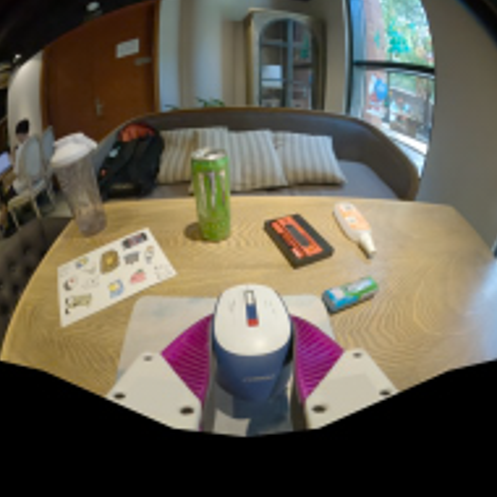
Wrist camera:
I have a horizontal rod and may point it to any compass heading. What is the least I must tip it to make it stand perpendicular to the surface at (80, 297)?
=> 90 degrees
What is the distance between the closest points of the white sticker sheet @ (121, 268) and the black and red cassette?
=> 6.9in
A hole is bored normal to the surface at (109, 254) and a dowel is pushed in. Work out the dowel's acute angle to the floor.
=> 90 degrees
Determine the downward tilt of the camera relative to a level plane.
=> 41 degrees
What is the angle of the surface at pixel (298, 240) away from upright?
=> 88 degrees
